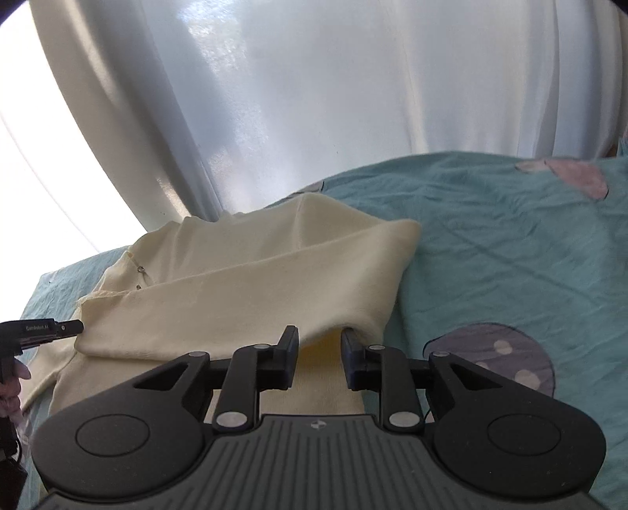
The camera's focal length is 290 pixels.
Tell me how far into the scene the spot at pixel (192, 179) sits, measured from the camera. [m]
0.426 m.
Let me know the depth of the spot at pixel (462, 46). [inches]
10.6 in.
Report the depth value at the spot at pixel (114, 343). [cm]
26.1 cm.
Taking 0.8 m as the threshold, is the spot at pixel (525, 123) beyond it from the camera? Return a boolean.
False
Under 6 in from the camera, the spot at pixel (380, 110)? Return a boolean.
False
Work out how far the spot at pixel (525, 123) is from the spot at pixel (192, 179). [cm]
54.6 cm.
